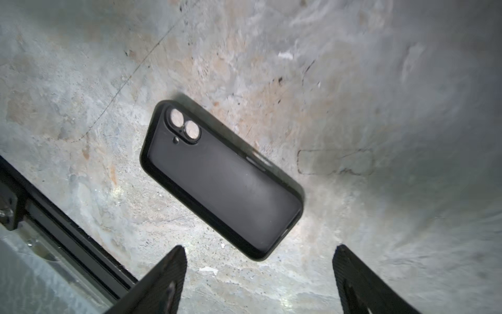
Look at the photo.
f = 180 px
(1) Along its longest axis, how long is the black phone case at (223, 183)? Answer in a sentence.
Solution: The estimate for the length of the black phone case at (223, 183) is 155 mm.
